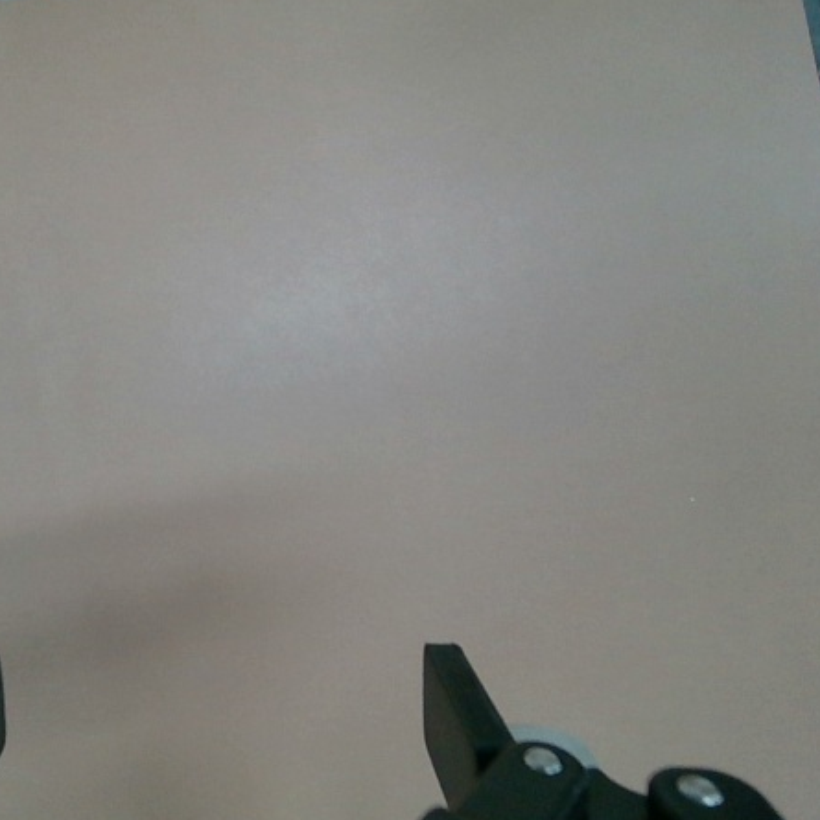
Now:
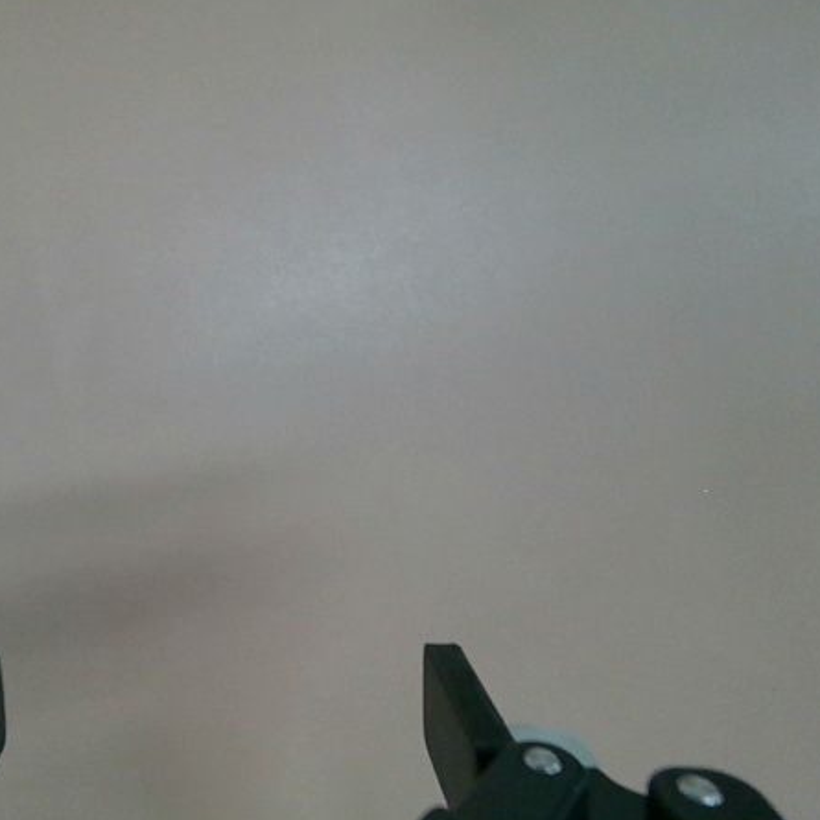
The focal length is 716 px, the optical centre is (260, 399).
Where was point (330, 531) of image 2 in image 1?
[319, 551]
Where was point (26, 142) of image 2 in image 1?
[10, 179]
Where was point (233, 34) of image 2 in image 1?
[207, 68]
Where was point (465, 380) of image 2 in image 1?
[446, 397]
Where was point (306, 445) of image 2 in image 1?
[292, 466]
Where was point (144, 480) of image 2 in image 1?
[133, 505]
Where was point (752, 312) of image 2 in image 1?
[728, 321]
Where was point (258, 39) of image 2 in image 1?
[232, 73]
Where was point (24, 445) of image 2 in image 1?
[14, 474]
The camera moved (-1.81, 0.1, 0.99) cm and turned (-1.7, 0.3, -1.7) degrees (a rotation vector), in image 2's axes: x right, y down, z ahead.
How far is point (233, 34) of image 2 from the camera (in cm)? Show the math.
Same point in image 1: (207, 68)
Lens distortion: small
Without the rotation = (207, 68) rotated by (1.7, -0.3, 1.7) degrees = (213, 40)
Shift in x = 213 − 233 = -20 px
Pixels from centre = 213 − 260 = -47 px
Depth = (focal length × move right − pixels from centre × move ahead) ÷ shift = (716 × (-1.81) − (-47) × 0.99) ÷ (-20) = (-1295.96 − (-46.53)) ÷ (-20) = -1249.43 ÷ (-20) = 62.5 cm
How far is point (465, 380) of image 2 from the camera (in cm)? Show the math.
Same point in image 1: (446, 397)
Lens distortion: small
Without the rotation = (446, 397) rotated by (1.7, -0.3, 1.7) degrees = (442, 381)
Shift in x = 442 − 465 = -23 px
Pixels from centre = 442 − 260 = 182 px
Depth = (focal length × move right − pixels from centre × move ahead) ÷ shift = (716 × (-1.81) − 182 × 0.99) ÷ (-23) = (-1295.96 − 180.18) ÷ (-23) = -1476.14 ÷ (-23) = 64.2 cm
